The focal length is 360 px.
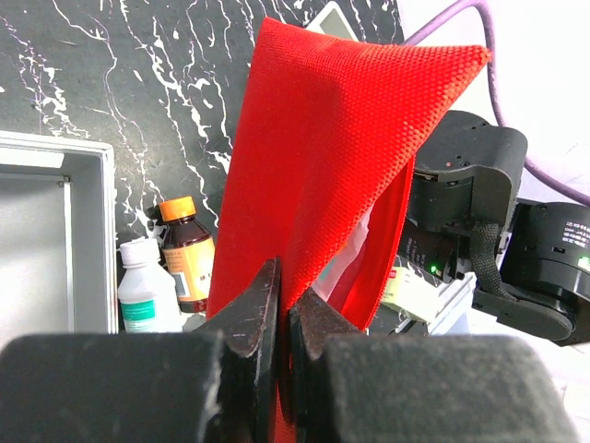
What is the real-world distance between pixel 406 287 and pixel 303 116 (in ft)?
1.493

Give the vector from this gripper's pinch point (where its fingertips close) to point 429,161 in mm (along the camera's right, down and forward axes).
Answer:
(80, -54, 50)

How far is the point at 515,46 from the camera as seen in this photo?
0.526 meters

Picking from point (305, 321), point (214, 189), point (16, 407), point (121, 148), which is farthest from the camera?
point (214, 189)

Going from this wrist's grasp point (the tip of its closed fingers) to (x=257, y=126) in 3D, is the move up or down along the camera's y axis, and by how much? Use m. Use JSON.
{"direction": "up", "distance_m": 0.056}

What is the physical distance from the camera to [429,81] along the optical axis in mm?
83

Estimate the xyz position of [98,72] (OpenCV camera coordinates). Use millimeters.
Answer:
(-158, -126, 297)

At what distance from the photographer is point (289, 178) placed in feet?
0.411

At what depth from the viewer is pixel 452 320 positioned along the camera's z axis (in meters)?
0.679

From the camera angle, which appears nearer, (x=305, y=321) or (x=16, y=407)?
(x=16, y=407)

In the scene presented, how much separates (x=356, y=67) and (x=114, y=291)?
16.9 cm

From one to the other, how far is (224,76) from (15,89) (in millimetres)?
183

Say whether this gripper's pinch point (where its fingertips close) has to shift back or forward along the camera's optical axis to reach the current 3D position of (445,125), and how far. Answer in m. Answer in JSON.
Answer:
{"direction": "forward", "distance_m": 0.063}

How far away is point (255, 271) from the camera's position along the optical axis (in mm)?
143

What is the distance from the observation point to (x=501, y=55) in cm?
54.1

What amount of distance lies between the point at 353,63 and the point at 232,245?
91mm

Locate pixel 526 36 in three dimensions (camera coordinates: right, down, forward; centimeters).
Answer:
(34.3, -26.9, 51.3)

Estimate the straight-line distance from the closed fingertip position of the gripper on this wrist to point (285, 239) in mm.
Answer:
26

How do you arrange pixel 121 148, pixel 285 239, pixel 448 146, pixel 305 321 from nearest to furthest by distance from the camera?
pixel 305 321, pixel 285 239, pixel 448 146, pixel 121 148

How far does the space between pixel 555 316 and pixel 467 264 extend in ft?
0.207

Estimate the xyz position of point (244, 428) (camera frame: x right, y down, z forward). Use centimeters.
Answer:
(-0.7, 3.2, 5.6)

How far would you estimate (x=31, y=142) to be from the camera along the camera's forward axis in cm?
17.2

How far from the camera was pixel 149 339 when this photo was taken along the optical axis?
34mm

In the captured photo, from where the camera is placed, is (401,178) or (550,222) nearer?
(401,178)

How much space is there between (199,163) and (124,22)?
136 mm

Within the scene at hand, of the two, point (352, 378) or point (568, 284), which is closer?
point (352, 378)

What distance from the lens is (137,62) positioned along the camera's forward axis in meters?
0.318
